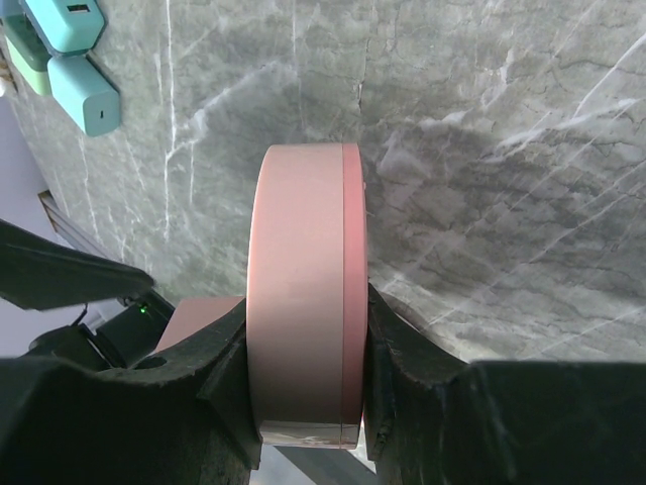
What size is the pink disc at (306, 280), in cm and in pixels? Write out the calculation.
Physical span: about 8.3 cm
Edge pixels: (306, 146), (306, 445)
Span in pixels = 445 - 146 = 299 px
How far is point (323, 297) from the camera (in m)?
0.090
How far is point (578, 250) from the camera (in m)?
0.137
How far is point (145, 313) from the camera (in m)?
0.477
